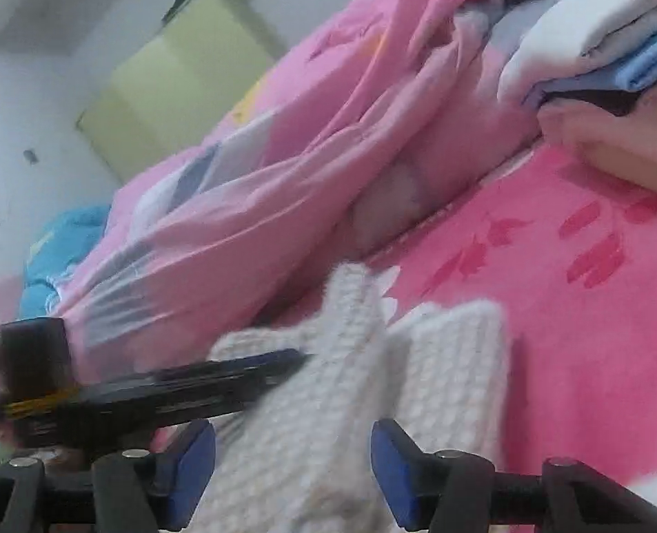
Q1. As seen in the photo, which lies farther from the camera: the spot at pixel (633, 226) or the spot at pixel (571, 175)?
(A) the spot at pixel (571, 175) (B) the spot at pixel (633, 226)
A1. A

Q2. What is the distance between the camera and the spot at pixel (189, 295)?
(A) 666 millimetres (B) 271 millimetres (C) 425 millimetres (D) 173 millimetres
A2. A

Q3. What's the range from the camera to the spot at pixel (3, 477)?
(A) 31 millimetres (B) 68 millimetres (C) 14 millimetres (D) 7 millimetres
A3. B

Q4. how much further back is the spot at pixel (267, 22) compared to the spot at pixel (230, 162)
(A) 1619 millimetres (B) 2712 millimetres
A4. A

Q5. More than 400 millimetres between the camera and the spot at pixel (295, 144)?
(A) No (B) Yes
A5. B

